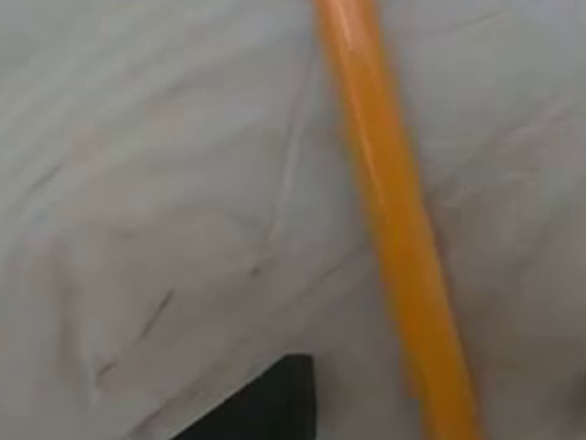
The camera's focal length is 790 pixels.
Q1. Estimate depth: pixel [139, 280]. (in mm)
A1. 99 millimetres

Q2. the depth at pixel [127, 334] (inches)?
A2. 3.9 inches

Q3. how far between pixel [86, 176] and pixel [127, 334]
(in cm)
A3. 2.0 centimetres

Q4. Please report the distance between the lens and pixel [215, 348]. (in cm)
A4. 9.9 centimetres

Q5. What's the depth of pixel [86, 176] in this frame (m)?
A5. 0.098 metres

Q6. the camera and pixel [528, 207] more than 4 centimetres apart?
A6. Yes

